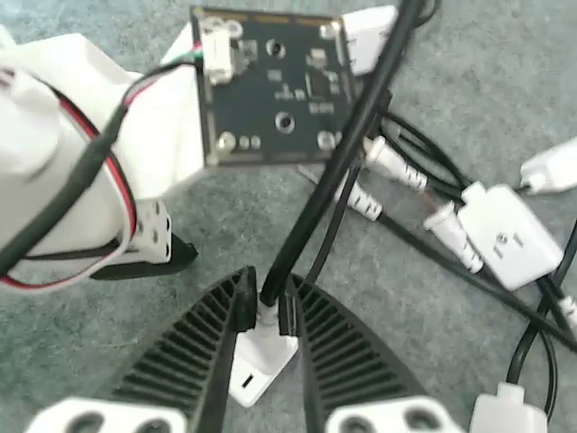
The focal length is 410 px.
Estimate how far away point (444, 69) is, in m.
0.257
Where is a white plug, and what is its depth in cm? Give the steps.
Pixel: (509, 238)
Opposite edges: (470, 187), (539, 276)
Apparent size = √((539 − 470)² + (276 − 187)²) = 113 px
True size ≈ 5.5 cm
Depth = focal length × true size / apparent size = 410 × 5.5 / 113 = 20.0 cm
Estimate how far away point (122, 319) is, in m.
0.201
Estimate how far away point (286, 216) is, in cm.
22.3
